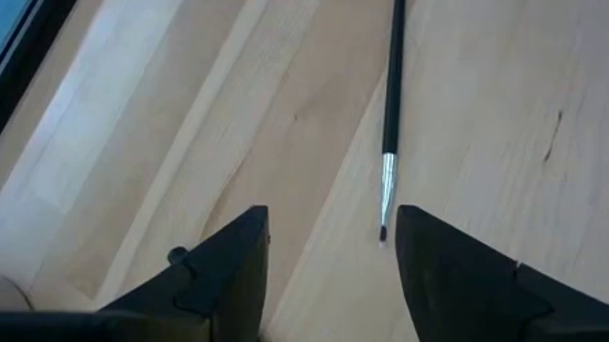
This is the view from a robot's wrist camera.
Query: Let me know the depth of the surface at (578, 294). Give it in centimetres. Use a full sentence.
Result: The surface at (578, 294) has a depth from the camera of 6.7 cm.
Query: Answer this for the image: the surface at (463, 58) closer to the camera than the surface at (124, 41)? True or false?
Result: True.
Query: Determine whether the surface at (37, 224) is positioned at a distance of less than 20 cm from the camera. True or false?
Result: False.
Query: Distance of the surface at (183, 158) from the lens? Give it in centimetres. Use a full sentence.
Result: The surface at (183, 158) lies at roughly 23.7 cm from the camera.
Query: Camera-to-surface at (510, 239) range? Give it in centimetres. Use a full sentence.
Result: In this image, the depth of the surface at (510, 239) is roughly 17.2 cm.
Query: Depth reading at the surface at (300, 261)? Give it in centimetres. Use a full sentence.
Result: The photo places the surface at (300, 261) at a depth of 19.8 cm.
